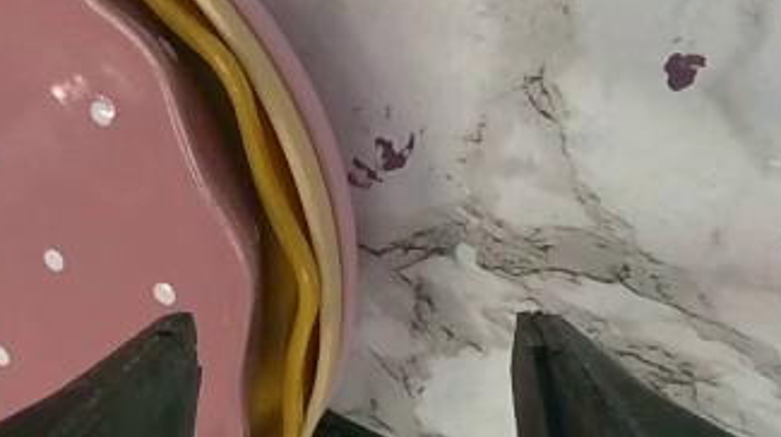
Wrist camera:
The sideways correction needed to align the end effector with the tan plate @ x=227, y=20 is 3.1 centimeters left.
Lining my fingers up with the pink plate @ x=1, y=183 takes a sideways move of 9.7 centimeters left.
Projected onto the approach axis, the distance from the fingertips to the pink plate @ x=1, y=183 comes to 8.4 centimeters.
Only counting the approach direction, the tan plate @ x=227, y=20 is forward of the fingertip plane by 8.6 centimeters.
